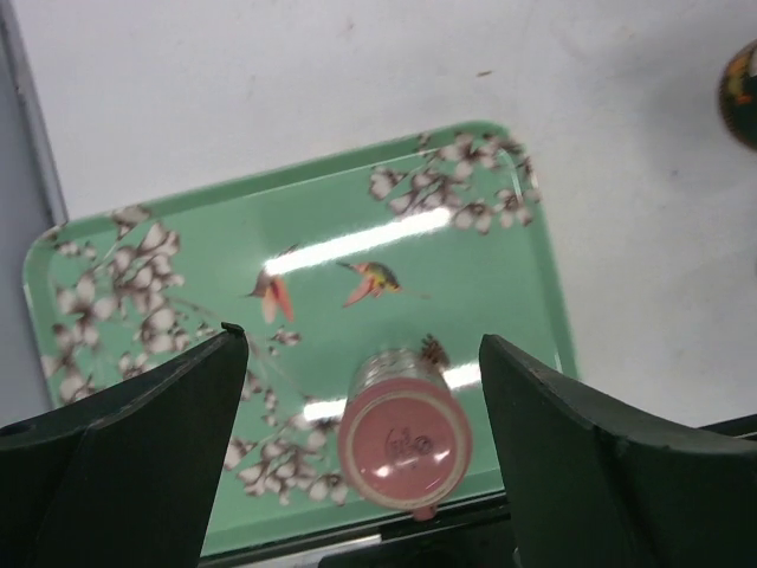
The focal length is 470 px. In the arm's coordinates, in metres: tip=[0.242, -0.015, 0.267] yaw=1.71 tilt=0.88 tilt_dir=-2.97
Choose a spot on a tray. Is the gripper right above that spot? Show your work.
Tray: pixel (408, 241)
Going straight down, the gripper lands at: (384, 307)
Gap right in the picture ~ 0.021 m
Gap up in the picture ~ 0.057 m
Picture right, in the arm's axes = (cos(yaw), sin(yaw)) = (cos(1.71), sin(1.71)) = (-0.139, 0.990)
Picture up, in the arm's axes = (-sin(yaw), cos(yaw)) = (-0.990, -0.139)
Move = gap right * picture right + gap up * picture up = 0.021 * (-0.139, 0.990) + 0.057 * (-0.990, -0.139) = (-0.059, 0.013) m
New position = tip + move = (0.242, -0.015) + (-0.059, 0.013) = (0.183, -0.002) m
Length of the move = sqrt((-0.059)**2 + 0.013**2) = 0.060 m
Lined up (within 0.02 m)? 0.060 >= 0.02, so no
